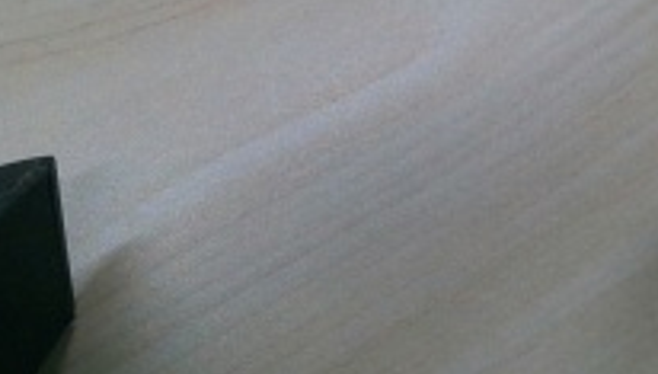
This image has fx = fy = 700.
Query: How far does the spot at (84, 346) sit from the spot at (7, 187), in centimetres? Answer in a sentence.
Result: Going straight from the spot at (7, 187) to the spot at (84, 346) covers 3.4 centimetres.
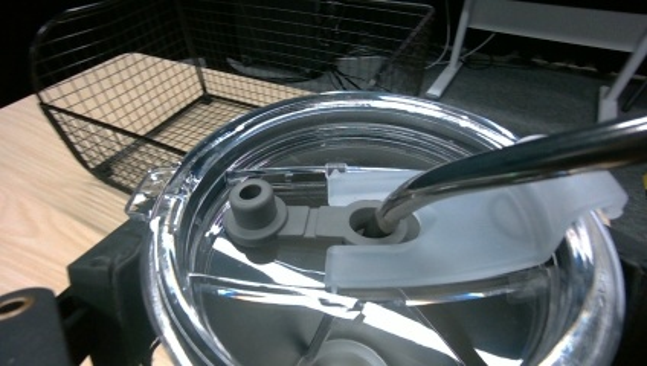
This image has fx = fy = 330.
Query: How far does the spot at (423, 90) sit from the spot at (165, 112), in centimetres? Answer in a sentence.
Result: Going straight from the spot at (165, 112) to the spot at (423, 90) covers 146.6 centimetres.
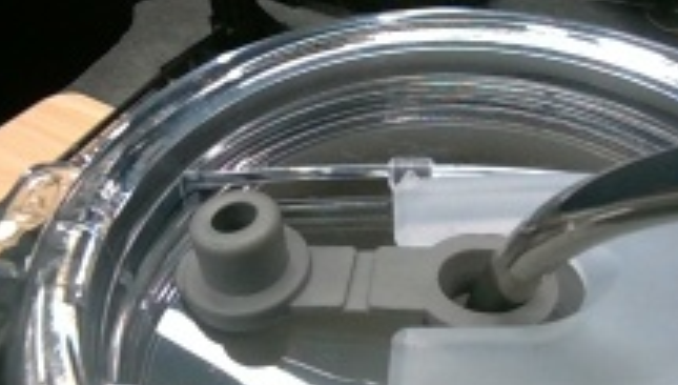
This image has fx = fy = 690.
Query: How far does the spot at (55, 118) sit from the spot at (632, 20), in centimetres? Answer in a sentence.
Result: Going straight from the spot at (632, 20) to the spot at (55, 118) covers 157.9 centimetres.
